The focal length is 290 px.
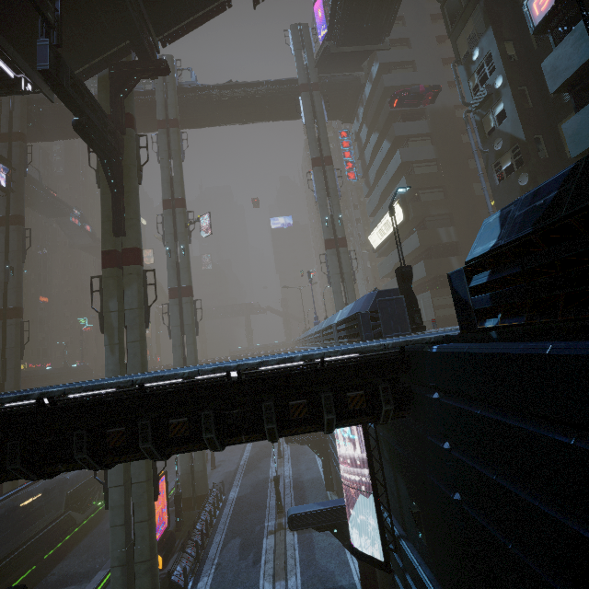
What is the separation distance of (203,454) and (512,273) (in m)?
27.7

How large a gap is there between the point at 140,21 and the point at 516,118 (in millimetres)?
22394

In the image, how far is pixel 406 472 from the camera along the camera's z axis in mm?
7961

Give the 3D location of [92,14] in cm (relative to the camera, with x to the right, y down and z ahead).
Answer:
(-1119, -1552, 1631)

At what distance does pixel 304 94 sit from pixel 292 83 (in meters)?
3.53

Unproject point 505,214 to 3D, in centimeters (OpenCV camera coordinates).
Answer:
(340, -128, 475)

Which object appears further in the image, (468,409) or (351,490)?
(351,490)

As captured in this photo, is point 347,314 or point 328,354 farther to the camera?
point 347,314

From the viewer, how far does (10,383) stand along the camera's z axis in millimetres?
25578

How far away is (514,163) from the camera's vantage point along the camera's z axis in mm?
16406

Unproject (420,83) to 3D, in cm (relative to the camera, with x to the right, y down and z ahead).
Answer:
(1360, -2287, 3189)

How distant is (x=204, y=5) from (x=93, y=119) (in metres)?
11.3

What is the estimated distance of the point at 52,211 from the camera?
170ft

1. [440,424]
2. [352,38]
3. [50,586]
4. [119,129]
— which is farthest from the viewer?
[352,38]

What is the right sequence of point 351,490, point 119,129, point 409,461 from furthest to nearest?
point 119,129, point 351,490, point 409,461

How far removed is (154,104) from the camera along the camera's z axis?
33.5 m

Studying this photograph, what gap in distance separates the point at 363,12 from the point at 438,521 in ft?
109

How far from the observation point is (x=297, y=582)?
51.5 ft

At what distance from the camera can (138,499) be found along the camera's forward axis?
1492cm

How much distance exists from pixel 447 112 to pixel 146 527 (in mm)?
42464

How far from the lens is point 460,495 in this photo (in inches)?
223

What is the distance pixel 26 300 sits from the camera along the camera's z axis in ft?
187
